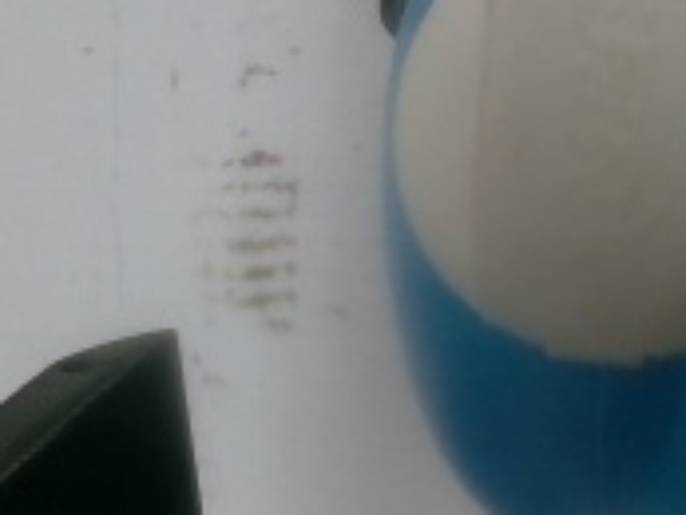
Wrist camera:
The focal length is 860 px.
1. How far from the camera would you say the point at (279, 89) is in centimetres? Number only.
35.2
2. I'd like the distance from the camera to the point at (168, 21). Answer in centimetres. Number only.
36.5
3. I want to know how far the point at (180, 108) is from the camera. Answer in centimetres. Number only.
36.5
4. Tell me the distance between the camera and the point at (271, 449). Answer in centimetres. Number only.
35.6
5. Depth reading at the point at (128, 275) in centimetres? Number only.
37.4
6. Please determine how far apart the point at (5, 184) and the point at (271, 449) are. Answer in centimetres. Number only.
15.8
